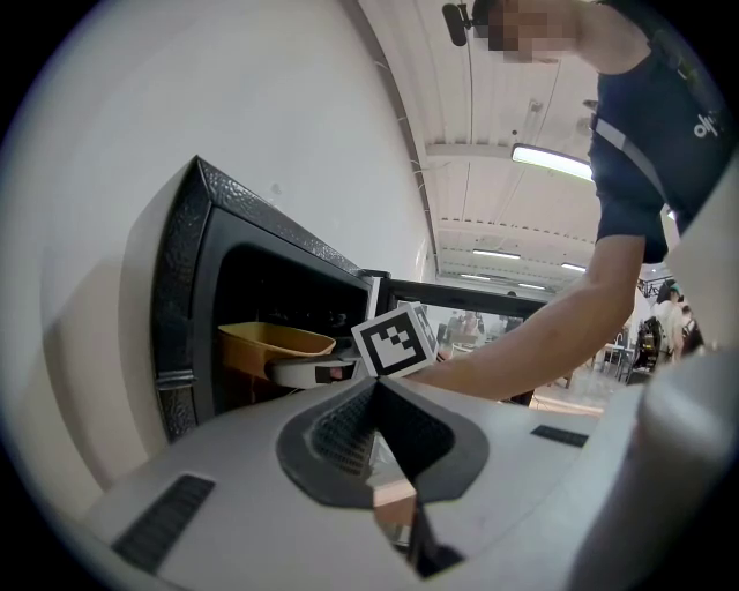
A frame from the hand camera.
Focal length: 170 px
Distance from the surface at x=441, y=182 to the surface at x=381, y=338, in centimeters? Number only. Answer: 294.7
How far is the surface at x=381, y=338 from me, looking through this camera, in centimeters? Number only. Answer: 16.6
Need the closer of the surface at x=375, y=206 and the surface at x=405, y=368 to the camera. Answer: surface at x=405, y=368
